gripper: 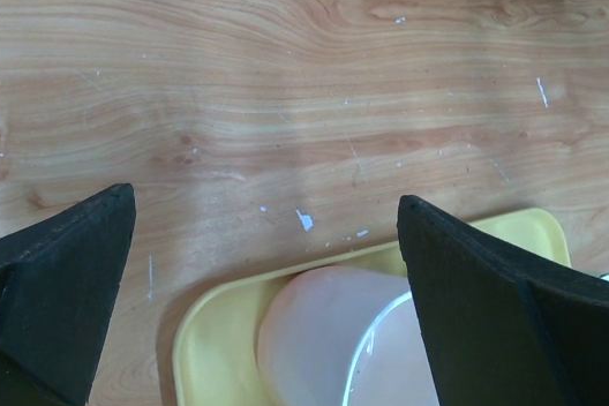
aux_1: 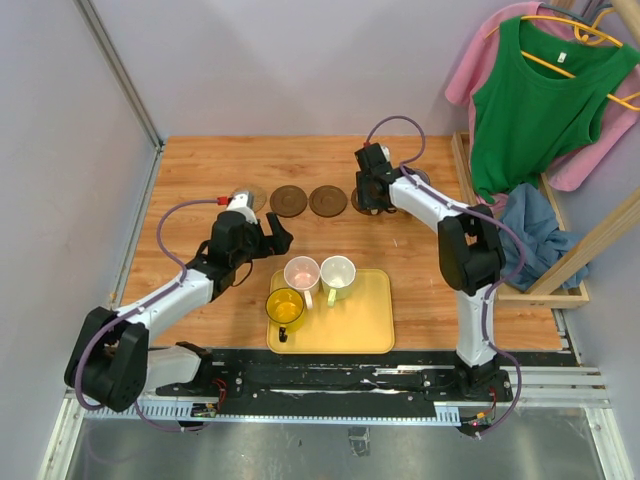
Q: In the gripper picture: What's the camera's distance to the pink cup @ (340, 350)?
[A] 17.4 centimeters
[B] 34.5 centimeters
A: A
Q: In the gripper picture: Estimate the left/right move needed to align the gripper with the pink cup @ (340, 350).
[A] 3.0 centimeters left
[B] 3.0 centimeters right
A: B
